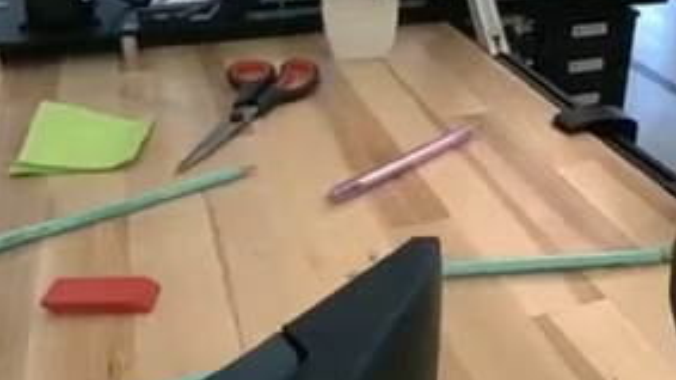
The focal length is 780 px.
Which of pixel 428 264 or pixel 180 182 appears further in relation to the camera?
pixel 180 182

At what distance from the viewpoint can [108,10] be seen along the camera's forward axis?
2.459 feet

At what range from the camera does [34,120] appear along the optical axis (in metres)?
0.595

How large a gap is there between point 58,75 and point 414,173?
34.4 centimetres

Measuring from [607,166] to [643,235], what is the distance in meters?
0.090

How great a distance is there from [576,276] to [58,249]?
0.920ft

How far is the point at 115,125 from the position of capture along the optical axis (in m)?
0.588

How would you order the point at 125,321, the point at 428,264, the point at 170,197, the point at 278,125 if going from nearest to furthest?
the point at 428,264 < the point at 125,321 < the point at 170,197 < the point at 278,125

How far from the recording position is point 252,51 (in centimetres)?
73.8

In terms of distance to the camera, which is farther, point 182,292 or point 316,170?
point 316,170

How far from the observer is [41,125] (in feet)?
1.938

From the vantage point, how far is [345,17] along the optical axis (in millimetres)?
686

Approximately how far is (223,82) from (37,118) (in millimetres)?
144

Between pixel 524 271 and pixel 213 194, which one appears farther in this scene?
pixel 213 194

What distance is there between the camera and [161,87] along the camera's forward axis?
2.179ft

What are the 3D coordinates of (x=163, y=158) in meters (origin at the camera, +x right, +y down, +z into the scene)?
(-0.113, -0.022, 0.549)

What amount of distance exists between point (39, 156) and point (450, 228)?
278mm

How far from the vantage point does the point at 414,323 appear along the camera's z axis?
8.5cm

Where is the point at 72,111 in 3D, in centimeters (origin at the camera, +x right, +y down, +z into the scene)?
(-18.8, -5.9, 60.9)

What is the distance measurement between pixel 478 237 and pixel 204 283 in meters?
0.151

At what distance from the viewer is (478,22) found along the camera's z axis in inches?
28.84

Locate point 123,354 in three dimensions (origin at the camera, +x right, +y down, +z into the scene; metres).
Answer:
(-0.093, 0.073, 0.377)

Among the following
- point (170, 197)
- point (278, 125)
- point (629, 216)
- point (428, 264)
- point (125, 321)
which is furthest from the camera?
point (278, 125)
